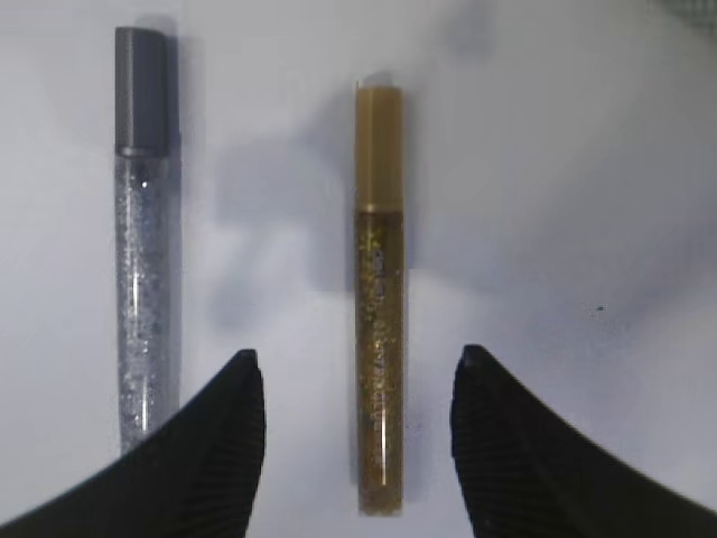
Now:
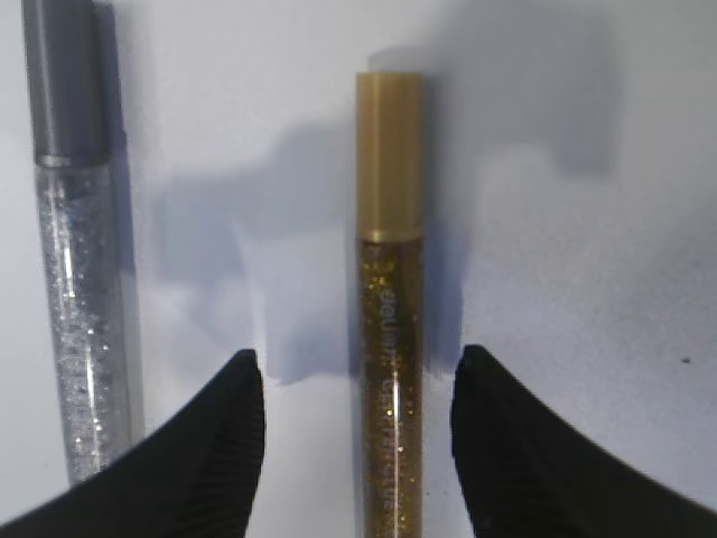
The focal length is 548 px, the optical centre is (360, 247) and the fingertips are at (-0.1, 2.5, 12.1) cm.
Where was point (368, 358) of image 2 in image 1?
[362, 304]
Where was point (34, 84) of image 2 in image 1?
[119, 91]
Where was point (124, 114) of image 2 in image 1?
[181, 120]
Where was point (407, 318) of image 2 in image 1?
[391, 272]
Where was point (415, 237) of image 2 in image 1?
[397, 209]
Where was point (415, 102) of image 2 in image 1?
[398, 110]
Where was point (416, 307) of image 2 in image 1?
[398, 264]
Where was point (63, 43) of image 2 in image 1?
[144, 61]
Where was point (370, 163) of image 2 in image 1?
[365, 153]
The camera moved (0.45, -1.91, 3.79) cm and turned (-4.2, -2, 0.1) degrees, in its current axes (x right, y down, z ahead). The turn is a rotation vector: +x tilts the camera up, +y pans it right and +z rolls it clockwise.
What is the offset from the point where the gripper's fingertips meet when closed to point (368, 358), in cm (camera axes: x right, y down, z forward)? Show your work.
Match in image 1: (362, 304)
Lens distortion: small
Corrected for the turn = (362, 304) rotated by (4.2, 2, -0.1) degrees = (381, 264)
Disparity in y = 264 - 358 = -94 px
Pixels from centre = 264 - 247 = 17 px
Depth = (focal length * move down - pixels from centre * move ahead) / disparity = (548 * (-1.91) - 17 * 3.79) / (-94) = (-1046.68 - 64.43) / (-94) = -1111.11 / (-94) = 11.8 cm
Right of the camera = (x - centre x) * depth / focal length = (368 - 360) * 11.8 / 548 = 0.2 cm
Down from the camera = (y - centre y) * depth / focal length = (358 - 247) * 11.8 / 548 = 2.4 cm
Offset = (right, down, depth) - fingertips = (0.2, 2.4, 11.8) - (-0.1, 2.5, 12.1) = (0.3, -0.1, -0.3) cm
Between the fingers? yes
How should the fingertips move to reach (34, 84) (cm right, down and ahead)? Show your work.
Match in image 1: (119, 91)
Lens distortion: small
Corrected for the turn = (119, 91) rotated by (4.2, 2, -0.1) degrees = (136, 50)
Disparity in x = 136 - 34 = 102 px
Pixels from centre = 136 - 360 = -224 px
Depth = (focal length * move right - pixels from centre * move ahead) / disparity = (548 * 0.45 - (-224) * 3.79) / 102 = (246.6 - (-848.96)) / 102 = 1095.56 / 102 = 10.7 cm
Right of the camera = (x - centre x) * depth / focal length = (34 - 360) * 10.7 / 548 = -6.4 cm
Down from the camera = (y - centre y) * depth / focal length = (84 - 247) * 10.7 / 548 = -3.2 cm
Offset = (right, down, depth) - fingertips = (-6.4, -3.2, 10.7) - (-0.1, 2.5, 12.1) = (-6.3, -5.7, -1.4) cm
Between the fingers? no
